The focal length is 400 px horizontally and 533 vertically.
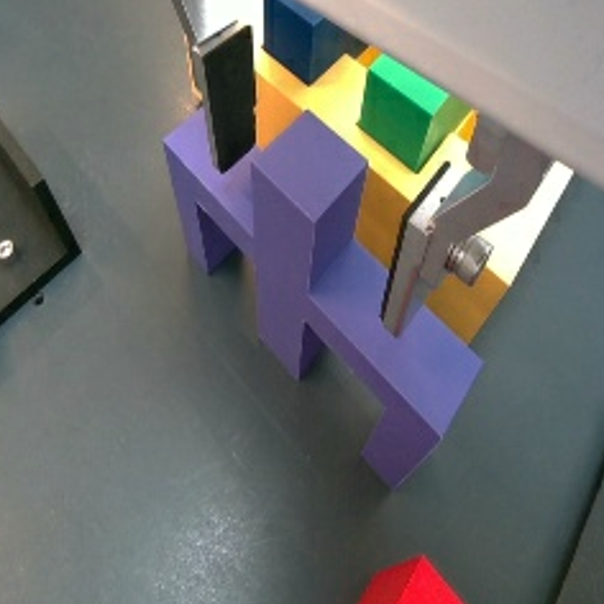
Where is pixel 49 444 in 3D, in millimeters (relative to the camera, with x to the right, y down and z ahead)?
(-127, 54, 195)

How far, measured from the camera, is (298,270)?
0.154 m

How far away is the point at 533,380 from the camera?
8.84 inches

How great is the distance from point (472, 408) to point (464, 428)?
0.010 m

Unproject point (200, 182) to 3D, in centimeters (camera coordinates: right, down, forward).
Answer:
(-4.6, -4.0, 17.9)

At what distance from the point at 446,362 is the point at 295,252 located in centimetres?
6.4

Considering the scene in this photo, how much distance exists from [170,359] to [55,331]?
68 mm

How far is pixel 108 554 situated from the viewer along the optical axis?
0.178 metres

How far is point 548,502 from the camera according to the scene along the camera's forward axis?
0.654 feet

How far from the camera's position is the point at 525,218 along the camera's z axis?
196 mm

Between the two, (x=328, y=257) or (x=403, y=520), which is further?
(x=403, y=520)

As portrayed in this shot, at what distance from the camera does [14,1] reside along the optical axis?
0.334 m

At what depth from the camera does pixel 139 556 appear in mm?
179

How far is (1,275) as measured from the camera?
22.4 cm

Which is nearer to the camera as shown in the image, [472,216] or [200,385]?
[472,216]

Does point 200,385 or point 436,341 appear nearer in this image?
point 436,341

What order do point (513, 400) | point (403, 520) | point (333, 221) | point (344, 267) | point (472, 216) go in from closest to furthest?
point (472, 216) → point (333, 221) → point (344, 267) → point (403, 520) → point (513, 400)

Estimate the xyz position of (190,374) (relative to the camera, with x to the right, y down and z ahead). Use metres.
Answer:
(-0.060, 0.030, 0.214)

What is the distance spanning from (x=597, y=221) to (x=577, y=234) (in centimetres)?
1.9

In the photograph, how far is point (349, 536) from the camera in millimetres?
188

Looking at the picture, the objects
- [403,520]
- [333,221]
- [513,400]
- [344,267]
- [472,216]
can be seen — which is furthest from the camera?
[513,400]

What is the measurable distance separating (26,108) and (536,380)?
1.201ft

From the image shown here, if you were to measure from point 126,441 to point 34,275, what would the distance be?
98 millimetres
